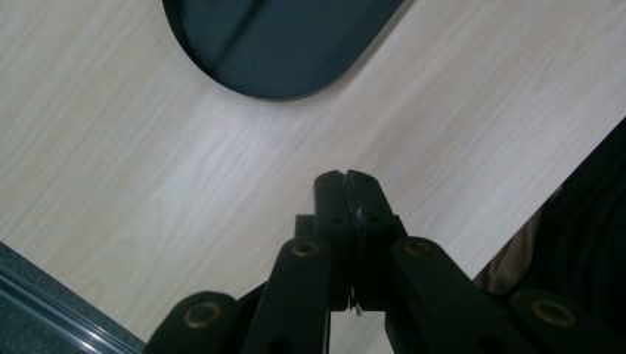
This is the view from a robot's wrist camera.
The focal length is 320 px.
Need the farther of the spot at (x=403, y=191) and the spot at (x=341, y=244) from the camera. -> the spot at (x=403, y=191)
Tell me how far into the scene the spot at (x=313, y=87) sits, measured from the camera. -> 250 millimetres
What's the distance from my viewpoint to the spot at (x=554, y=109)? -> 258 millimetres
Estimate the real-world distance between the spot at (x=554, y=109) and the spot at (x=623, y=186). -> 116 millimetres
